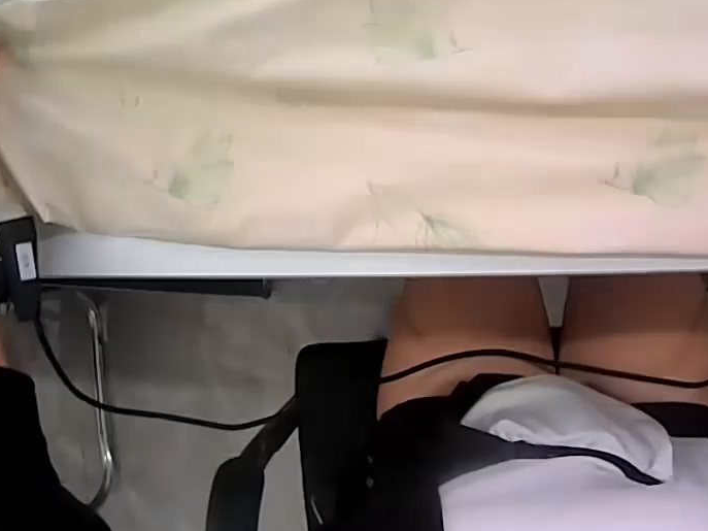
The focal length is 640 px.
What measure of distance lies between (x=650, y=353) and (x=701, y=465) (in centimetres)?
12.6

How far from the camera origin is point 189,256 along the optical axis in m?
0.425

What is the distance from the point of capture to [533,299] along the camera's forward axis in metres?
0.576

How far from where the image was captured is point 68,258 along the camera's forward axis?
1.394ft

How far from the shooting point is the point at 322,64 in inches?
14.21

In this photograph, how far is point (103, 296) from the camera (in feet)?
3.881

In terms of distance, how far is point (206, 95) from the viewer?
0.381 m

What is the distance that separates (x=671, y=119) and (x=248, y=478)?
0.428 metres

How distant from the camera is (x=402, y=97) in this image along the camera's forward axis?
35.6 cm

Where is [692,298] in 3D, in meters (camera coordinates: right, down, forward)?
(0.305, 0.032, 0.517)

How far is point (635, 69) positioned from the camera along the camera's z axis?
1.060 ft

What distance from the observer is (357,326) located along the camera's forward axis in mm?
1106

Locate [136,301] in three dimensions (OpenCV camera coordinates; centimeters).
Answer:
(-42.0, 7.0, 117.3)

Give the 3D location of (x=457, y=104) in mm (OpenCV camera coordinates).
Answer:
(58, -92, 351)
